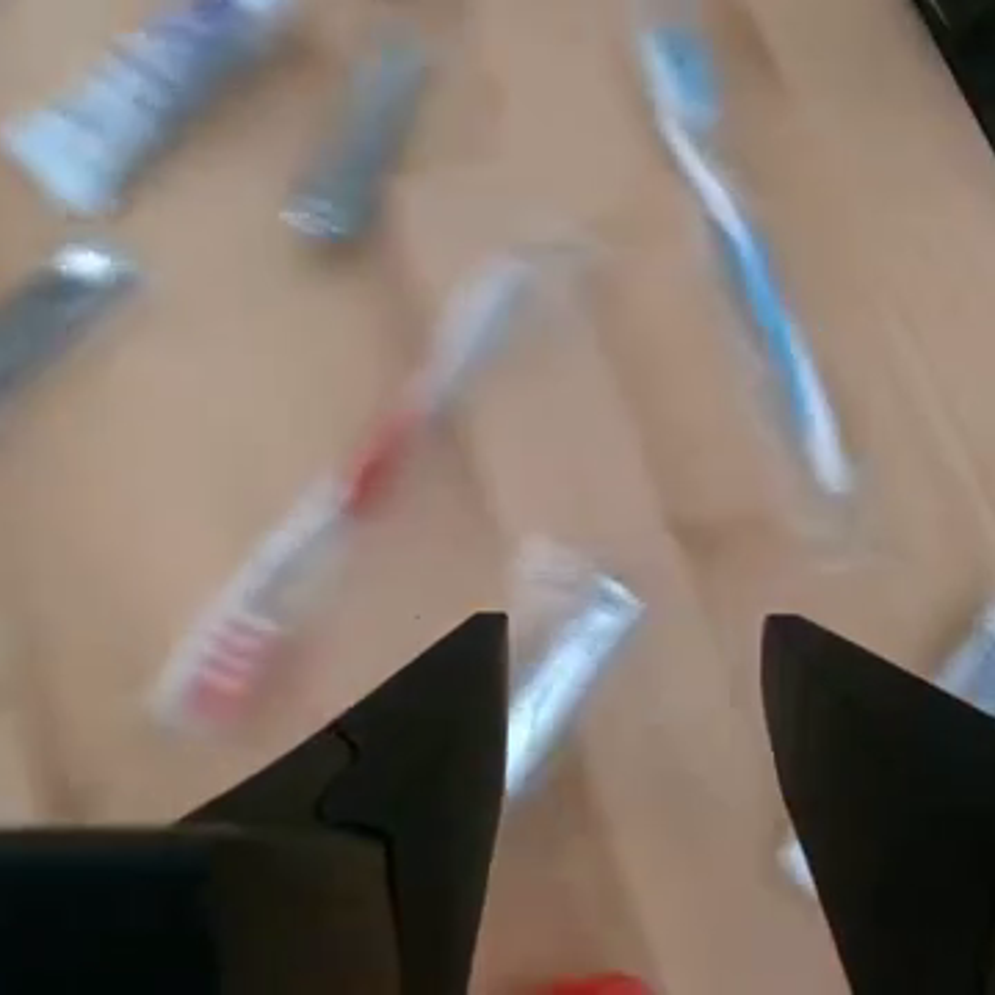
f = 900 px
If someone behind the camera can't find the small packet @ (100, 134), should I say check to the left or right of the toothbrush @ (673, 45)?
A. left B. right
Answer: A
If a tool sweeps the toothbrush @ (673, 45) rightward in the camera image, does the toothbrush @ (673, 45) get closer to the small packet @ (100, 134)?
A. yes B. no
Answer: B
